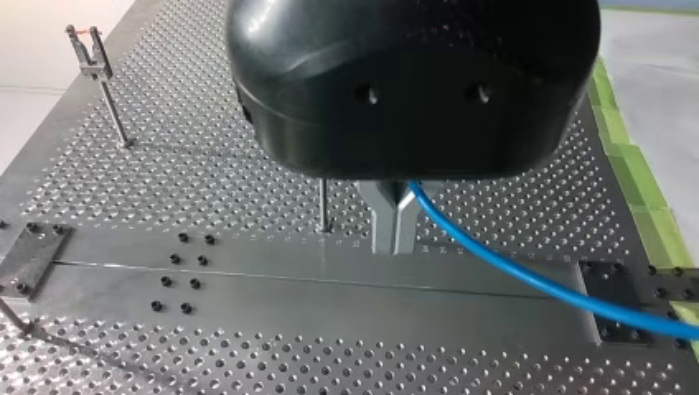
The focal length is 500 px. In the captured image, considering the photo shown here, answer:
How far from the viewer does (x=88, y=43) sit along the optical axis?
5.600ft

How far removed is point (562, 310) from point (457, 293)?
0.109 metres

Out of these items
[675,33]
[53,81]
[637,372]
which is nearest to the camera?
[637,372]

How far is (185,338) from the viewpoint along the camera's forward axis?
0.491 m

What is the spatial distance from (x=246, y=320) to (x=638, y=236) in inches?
18.20

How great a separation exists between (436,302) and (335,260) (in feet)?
0.389

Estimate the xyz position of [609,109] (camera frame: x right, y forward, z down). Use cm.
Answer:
(38.9, 76.6, -15.1)

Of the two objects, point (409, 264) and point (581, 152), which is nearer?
point (409, 264)

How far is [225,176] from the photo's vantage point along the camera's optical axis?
644mm

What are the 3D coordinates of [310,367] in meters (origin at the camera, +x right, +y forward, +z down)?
(-0.040, 0.474, 0.151)

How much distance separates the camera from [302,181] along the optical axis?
643mm

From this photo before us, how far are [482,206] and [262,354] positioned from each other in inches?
12.50

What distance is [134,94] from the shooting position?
75.6cm

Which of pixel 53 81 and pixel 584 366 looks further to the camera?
pixel 53 81

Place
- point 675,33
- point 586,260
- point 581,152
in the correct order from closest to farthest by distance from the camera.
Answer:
point 586,260, point 581,152, point 675,33

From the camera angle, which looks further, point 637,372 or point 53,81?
point 53,81

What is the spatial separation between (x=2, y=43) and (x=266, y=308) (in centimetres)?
178.5

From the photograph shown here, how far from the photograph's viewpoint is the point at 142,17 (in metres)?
0.914

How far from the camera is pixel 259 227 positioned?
1.928 feet

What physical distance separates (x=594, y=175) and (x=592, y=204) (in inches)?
2.29

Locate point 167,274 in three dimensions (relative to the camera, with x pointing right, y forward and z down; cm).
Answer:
(-20.0, 54.1, 7.1)

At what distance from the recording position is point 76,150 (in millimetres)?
667

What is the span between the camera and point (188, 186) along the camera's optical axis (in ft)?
2.066
